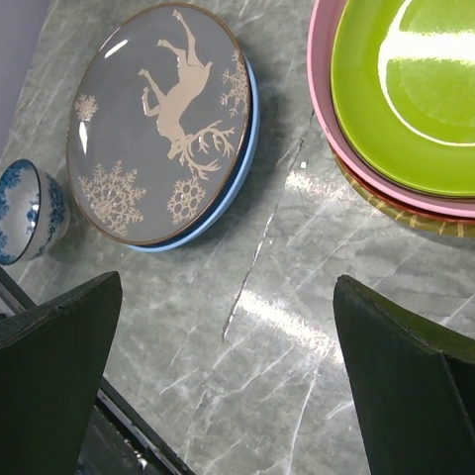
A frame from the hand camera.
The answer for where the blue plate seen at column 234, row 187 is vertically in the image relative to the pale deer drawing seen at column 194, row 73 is down.
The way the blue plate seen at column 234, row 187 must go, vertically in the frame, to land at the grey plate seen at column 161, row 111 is up.
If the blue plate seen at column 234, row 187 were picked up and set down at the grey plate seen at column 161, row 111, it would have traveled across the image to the left.
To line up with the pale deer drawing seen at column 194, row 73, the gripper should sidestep left.
